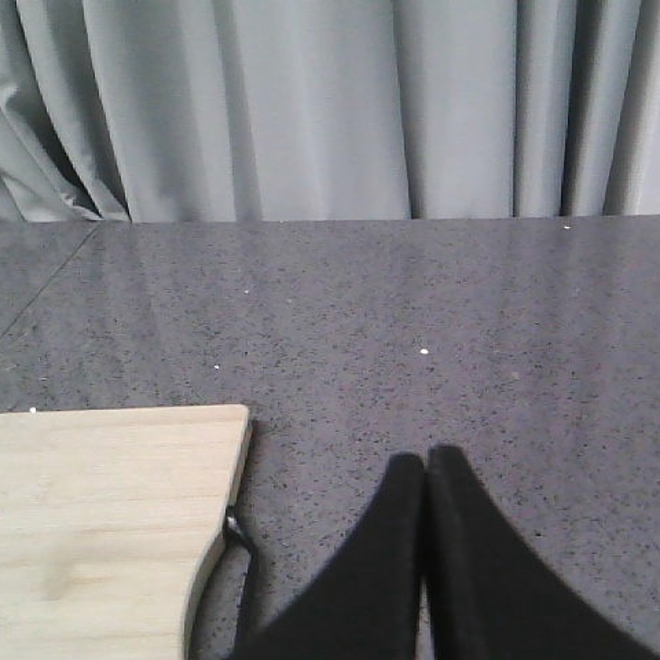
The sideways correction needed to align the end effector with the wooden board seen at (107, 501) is 16.8 centimetres left.
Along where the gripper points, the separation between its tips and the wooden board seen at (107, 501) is 20.7 centimetres.
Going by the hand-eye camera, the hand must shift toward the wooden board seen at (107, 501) down.
